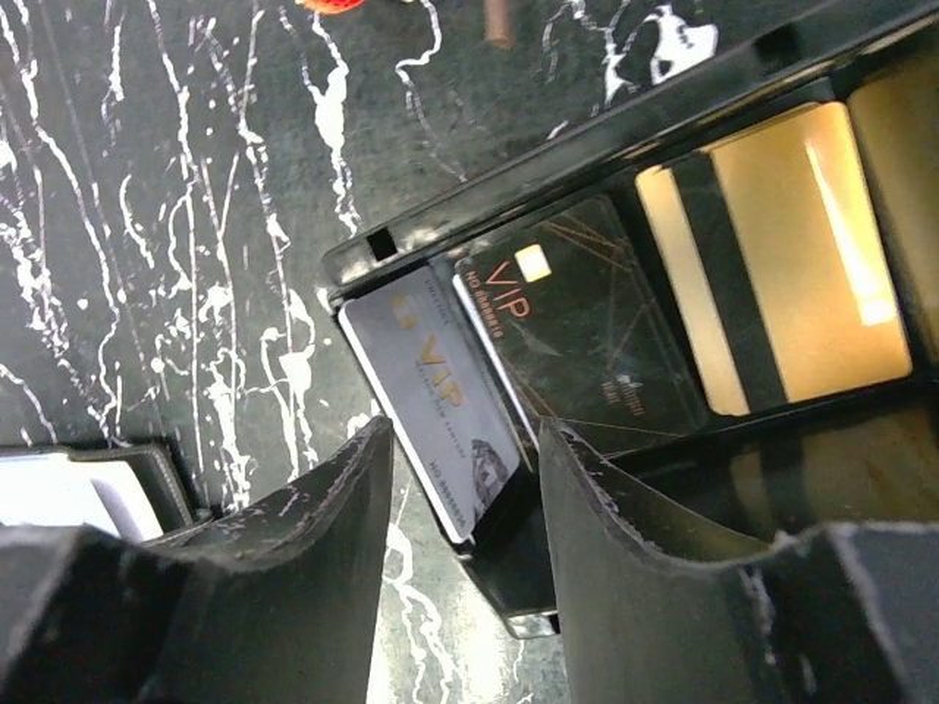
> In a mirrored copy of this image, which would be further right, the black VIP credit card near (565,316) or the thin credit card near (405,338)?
the thin credit card
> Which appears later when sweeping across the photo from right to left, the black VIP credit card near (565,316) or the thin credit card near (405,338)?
the thin credit card
